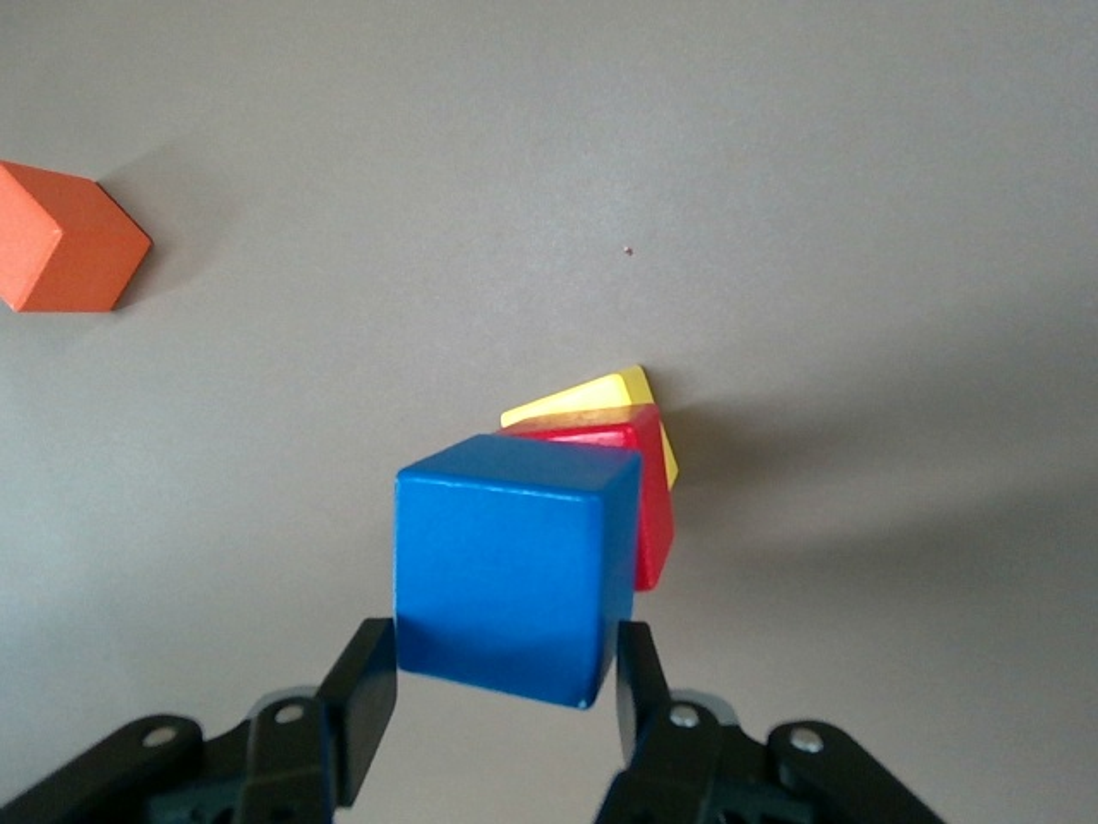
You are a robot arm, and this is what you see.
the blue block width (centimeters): 6.0
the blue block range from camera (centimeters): 15.1
